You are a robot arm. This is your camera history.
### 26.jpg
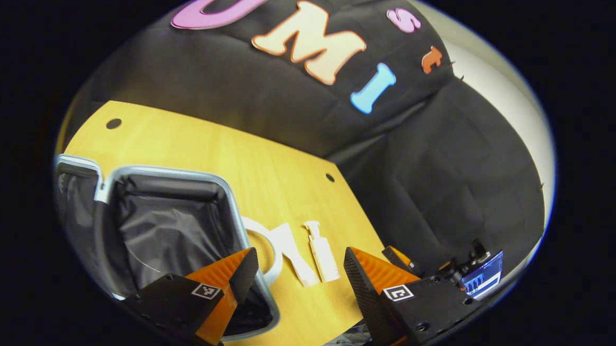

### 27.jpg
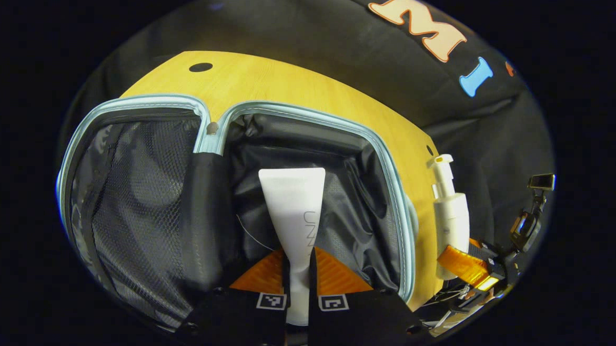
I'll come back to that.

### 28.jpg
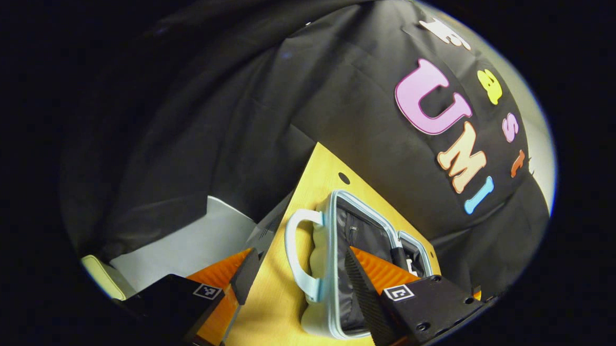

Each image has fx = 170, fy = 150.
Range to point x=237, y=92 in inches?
Point x=237, y=92 sits about 19.8 inches away.
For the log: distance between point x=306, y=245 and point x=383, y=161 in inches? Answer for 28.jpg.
I get 22.1 inches.
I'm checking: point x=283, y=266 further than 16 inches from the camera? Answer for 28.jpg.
No
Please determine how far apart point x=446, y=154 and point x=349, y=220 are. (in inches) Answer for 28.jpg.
Just about 24.1 inches.
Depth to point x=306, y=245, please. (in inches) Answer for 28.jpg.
It's 9.8 inches away.
